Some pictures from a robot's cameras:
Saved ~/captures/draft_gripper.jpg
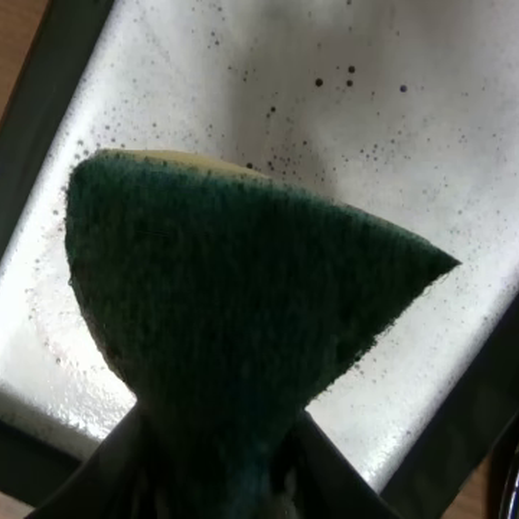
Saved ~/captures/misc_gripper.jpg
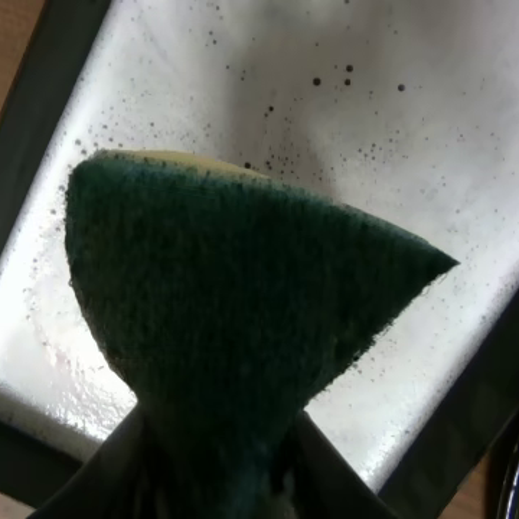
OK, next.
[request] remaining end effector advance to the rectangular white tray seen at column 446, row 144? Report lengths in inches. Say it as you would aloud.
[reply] Four inches
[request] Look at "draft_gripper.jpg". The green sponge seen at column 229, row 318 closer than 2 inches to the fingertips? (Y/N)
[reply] Y
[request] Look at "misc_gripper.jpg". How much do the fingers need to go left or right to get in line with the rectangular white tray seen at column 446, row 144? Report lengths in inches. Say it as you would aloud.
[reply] Right by three inches
